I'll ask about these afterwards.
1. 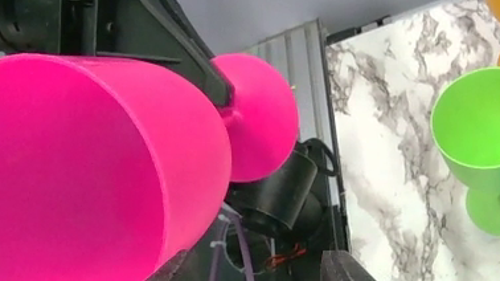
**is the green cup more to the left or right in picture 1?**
Right.

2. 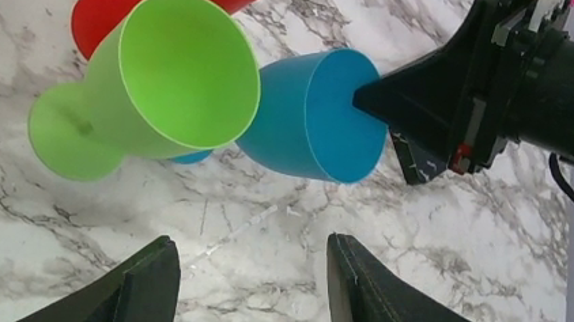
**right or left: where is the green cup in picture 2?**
Left.

